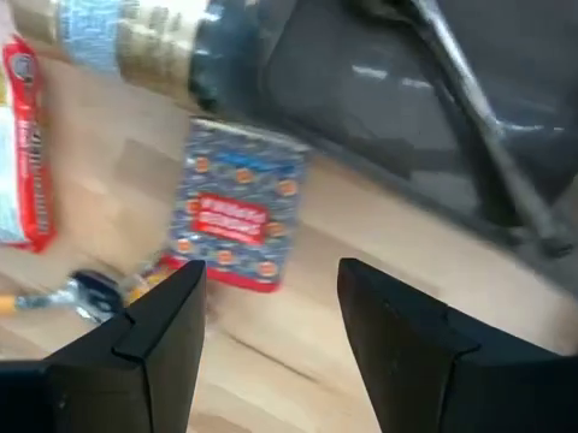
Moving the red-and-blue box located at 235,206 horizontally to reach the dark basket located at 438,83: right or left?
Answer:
right
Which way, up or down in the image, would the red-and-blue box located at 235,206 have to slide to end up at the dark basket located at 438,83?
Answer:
up
